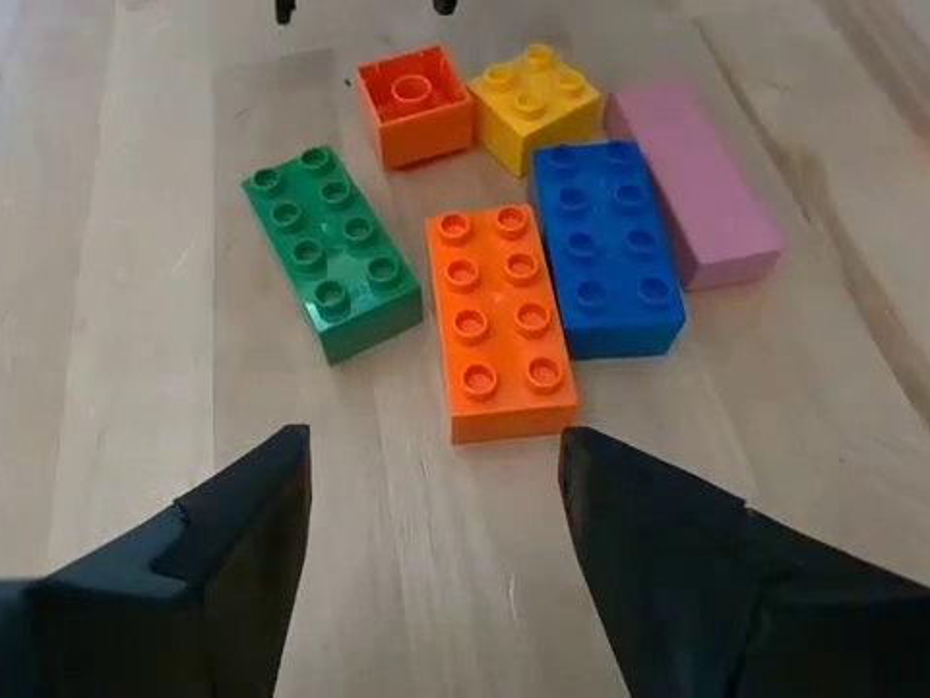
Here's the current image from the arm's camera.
Prompt: If this image were a map with north pointing up, which of the small red square block @ (415, 95) or the green block @ (359, 291) would lie further north?
Response: the small red square block

Prompt: Does the pink bar come before or after the image centre in a right-to-left scan?
Response: before

Prompt: If the picture stays fixed, which way must the frame move to put the pink bar in the centre, left or right?
Response: right

Prompt: Suppose the gripper picks items starting from the bottom of the frame and working up. Which of the pink bar or the small red square block @ (415, 95) does it pick second?
Response: the small red square block

Prompt: Which sideways error, right or left from the camera's view, does the yellow block @ (539, 103) have when the gripper is the reference?
Response: right

